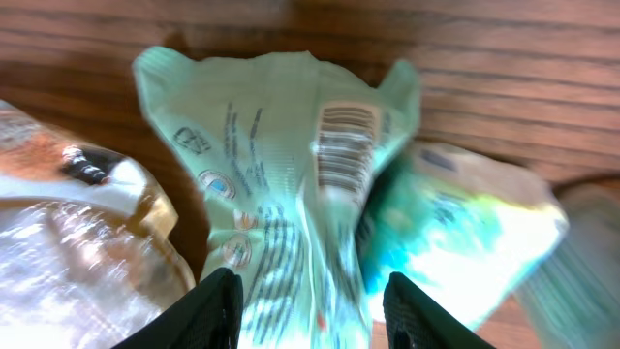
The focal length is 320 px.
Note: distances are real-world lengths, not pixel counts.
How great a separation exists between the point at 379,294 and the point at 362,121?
2.52 inches

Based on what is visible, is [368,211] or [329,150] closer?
[329,150]

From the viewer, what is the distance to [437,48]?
0.094 meters

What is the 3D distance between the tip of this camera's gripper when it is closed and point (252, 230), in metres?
0.024

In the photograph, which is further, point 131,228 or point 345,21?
point 131,228

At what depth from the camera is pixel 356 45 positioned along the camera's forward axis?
0.311 feet

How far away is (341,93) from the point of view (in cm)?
8.3

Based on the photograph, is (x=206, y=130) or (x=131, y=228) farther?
(x=131, y=228)

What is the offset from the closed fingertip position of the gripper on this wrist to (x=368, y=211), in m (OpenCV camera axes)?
(0.021, -0.021, 0.014)

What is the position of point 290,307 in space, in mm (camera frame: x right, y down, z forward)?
(-7, 40, 95)

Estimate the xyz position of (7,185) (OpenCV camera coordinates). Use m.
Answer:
(-0.096, 0.003, 0.099)

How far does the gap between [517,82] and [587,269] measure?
6.3cm

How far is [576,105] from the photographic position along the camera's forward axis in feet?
0.332

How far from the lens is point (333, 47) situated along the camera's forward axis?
0.096m

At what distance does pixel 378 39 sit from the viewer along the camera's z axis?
3.69 inches

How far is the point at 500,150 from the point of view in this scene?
112mm

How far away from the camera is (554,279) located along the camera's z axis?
0.350ft

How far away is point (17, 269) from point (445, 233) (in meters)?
0.145

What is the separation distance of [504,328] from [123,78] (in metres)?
0.215

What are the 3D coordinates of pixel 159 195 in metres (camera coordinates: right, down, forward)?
(-0.057, 0.007, 0.117)

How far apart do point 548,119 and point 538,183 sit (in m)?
0.022

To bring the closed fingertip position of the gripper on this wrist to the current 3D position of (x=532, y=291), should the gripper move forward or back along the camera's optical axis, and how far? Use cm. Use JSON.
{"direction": "forward", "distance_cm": 1.9}

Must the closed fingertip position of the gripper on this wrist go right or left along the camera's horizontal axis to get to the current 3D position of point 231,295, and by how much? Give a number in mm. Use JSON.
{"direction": "left", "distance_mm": 22}

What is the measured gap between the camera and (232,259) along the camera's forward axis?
0.339 feet

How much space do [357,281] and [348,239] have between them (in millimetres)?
16
